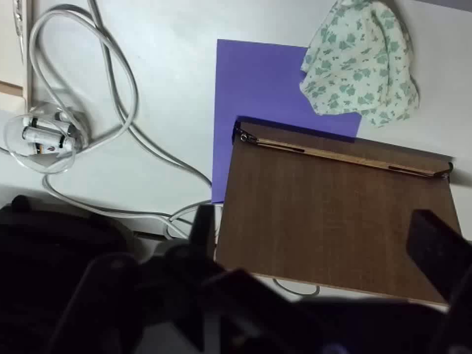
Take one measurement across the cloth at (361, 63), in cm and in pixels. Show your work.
Real size ≈ 16.7 cm
Opposite edges: (301, 63), (413, 63)
Apparent size = 413 − 301 = 112 px
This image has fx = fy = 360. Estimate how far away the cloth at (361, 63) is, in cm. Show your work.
Distance = focal length × real size ÷ apparent size = 360 × 16.7 ÷ 112 = 53.7 cm
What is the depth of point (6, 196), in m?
0.785
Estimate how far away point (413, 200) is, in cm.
62.4
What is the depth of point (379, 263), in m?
0.549
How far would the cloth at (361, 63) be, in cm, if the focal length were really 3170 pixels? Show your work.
Distance = focal length × real size ÷ apparent size = 3170 × 16.7 ÷ 112 = 472.7 cm
